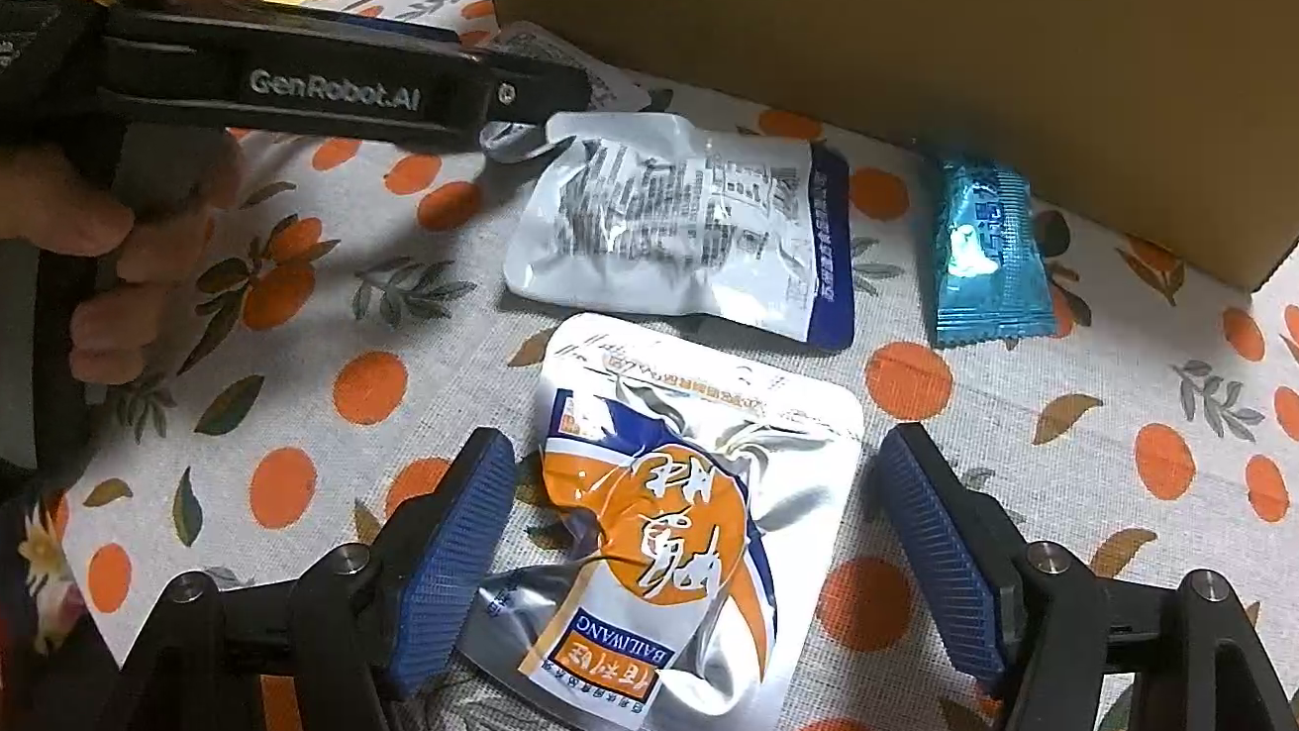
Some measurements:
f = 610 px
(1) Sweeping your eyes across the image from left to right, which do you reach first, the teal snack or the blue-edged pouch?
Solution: the blue-edged pouch
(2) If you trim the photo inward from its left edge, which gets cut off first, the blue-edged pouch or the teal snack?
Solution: the blue-edged pouch
